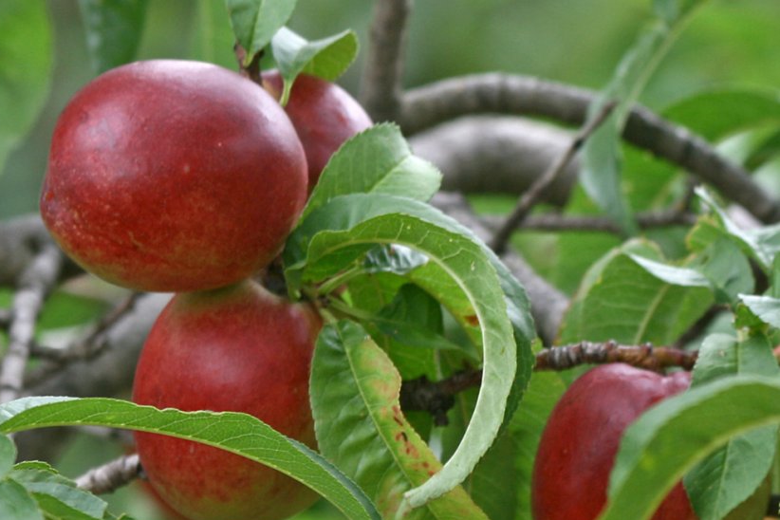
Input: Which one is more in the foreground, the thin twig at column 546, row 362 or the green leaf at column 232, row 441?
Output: The green leaf.
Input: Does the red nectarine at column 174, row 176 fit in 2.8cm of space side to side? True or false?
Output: False.
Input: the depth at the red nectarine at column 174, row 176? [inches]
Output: 17in.
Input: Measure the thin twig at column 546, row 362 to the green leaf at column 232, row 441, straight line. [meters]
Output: 0.10m.
